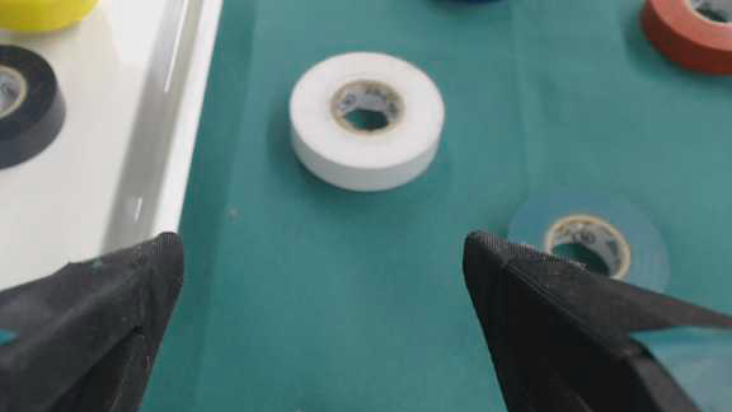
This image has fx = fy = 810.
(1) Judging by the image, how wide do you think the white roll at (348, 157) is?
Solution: I'd put it at 0.073 m.
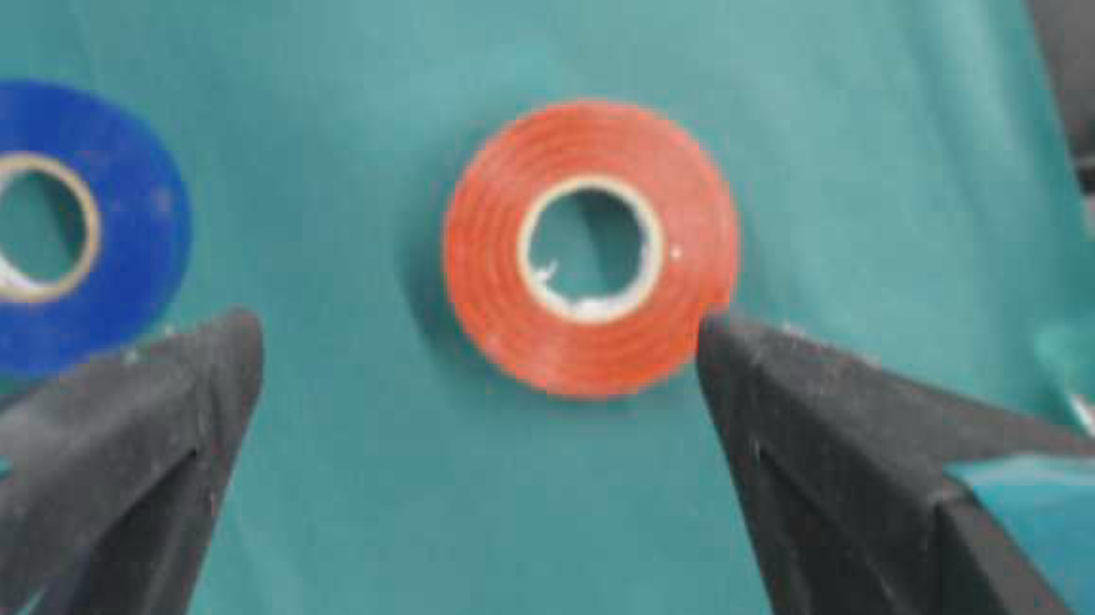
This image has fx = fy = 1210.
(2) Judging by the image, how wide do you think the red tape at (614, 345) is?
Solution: I'd put it at 0.075 m.
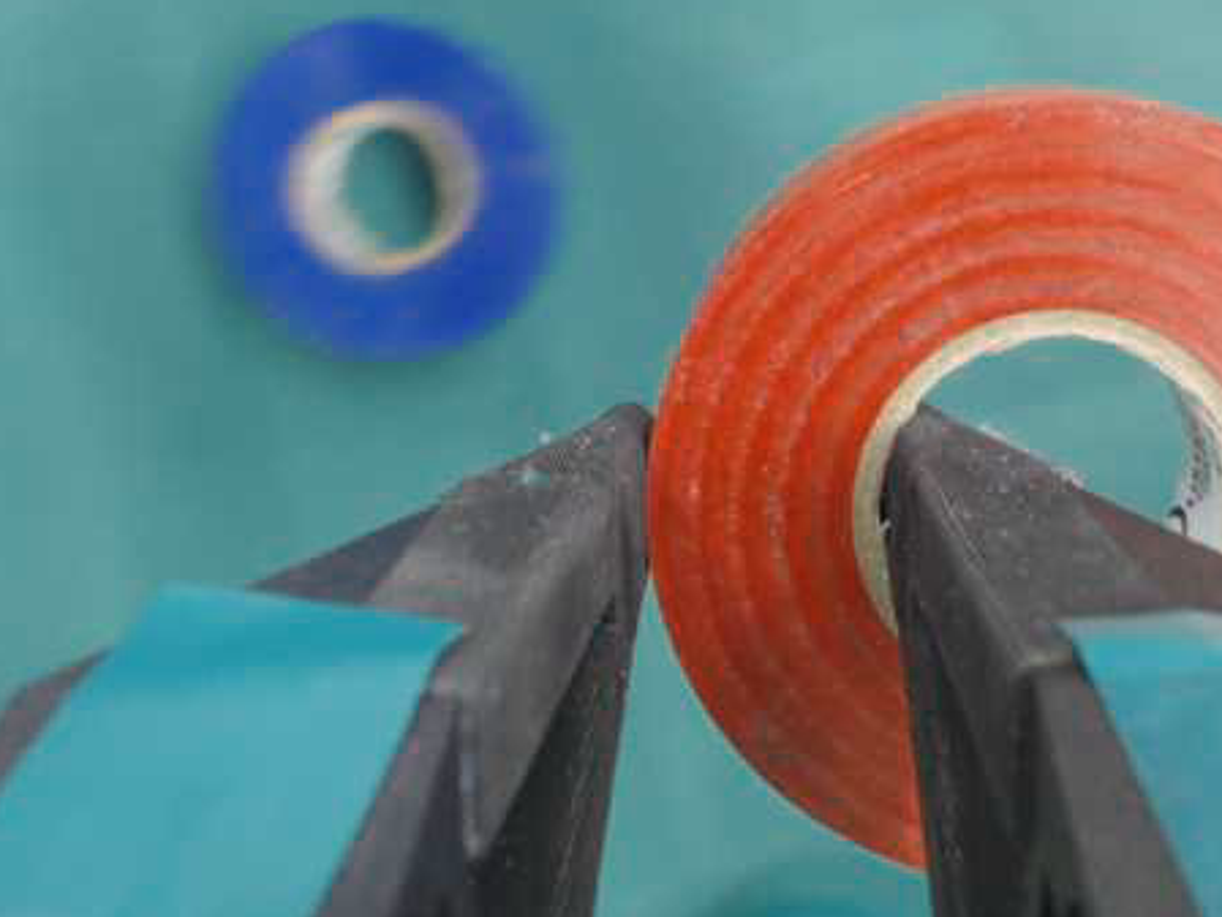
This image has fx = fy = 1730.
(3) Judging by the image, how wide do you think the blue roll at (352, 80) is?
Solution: I'd put it at 0.077 m.
